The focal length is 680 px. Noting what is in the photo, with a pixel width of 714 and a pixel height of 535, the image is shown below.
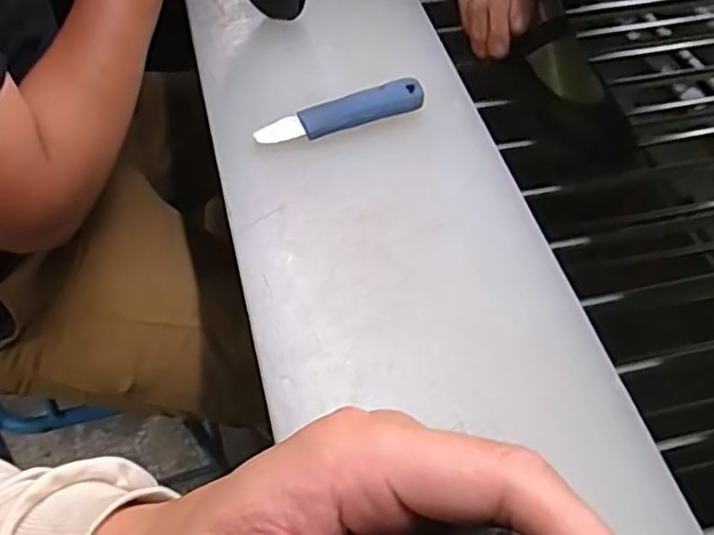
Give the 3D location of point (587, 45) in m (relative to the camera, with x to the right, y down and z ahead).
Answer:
(0.217, -0.209, 0.656)

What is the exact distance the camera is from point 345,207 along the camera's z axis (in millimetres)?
560

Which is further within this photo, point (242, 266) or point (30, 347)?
point (30, 347)

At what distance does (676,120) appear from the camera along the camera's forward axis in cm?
69.6

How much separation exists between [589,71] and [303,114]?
283 millimetres

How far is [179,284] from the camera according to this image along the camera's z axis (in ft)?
2.202

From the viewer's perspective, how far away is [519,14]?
656mm

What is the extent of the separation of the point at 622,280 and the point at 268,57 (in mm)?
384

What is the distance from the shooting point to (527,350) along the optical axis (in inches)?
20.01

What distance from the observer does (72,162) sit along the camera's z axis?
0.494 meters

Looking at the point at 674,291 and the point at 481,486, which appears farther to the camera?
the point at 674,291

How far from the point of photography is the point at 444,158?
0.602 metres

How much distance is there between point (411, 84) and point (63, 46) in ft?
0.958

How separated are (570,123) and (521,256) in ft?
0.674

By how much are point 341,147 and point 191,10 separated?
23.7cm

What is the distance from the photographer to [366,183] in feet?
1.884

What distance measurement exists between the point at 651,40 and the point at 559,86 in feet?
0.289

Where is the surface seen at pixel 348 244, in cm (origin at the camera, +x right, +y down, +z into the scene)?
(-0.7, -1.8, 53.8)

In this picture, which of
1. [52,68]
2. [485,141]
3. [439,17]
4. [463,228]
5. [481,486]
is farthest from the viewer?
[439,17]

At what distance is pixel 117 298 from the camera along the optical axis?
0.659 m

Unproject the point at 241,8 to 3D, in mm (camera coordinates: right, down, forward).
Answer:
(-121, -270, 707)

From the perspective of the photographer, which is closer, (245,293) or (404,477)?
(404,477)

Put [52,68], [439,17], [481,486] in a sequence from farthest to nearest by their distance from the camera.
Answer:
[439,17] > [52,68] > [481,486]
